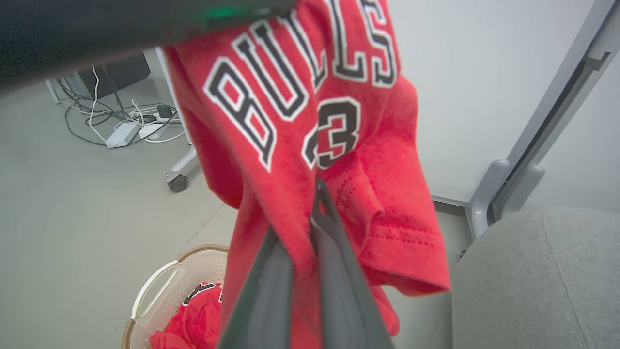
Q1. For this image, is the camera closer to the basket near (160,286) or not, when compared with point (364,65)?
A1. No.

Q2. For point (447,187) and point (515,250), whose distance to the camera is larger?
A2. point (447,187)

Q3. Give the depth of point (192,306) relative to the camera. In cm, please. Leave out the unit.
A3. 45.2

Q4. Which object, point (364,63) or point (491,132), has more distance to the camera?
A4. point (491,132)

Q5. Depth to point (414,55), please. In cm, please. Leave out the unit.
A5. 49.6

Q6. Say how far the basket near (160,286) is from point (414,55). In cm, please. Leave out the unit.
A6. 68.8

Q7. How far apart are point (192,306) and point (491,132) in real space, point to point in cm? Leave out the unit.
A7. 74.6

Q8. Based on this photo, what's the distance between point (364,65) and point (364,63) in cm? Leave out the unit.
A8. 0.1

